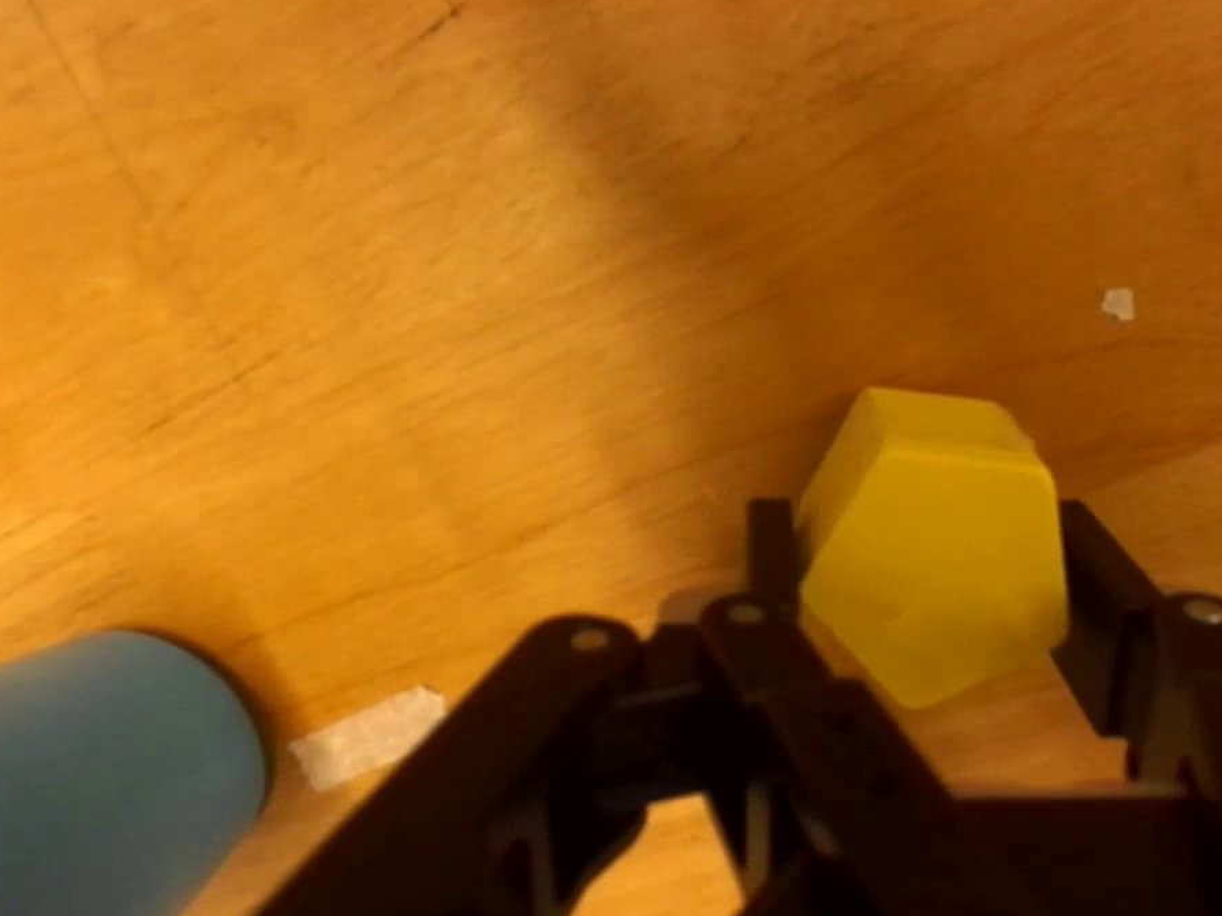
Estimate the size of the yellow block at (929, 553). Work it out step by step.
Real size ≈ 5.0 cm
Edge pixels: (913, 392), (944, 698)
Apparent size = √((944 - 913)² + (698 - 392)²) = 308 px
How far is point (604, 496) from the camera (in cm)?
19.2
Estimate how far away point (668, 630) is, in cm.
13.0
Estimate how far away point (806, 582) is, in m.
0.15
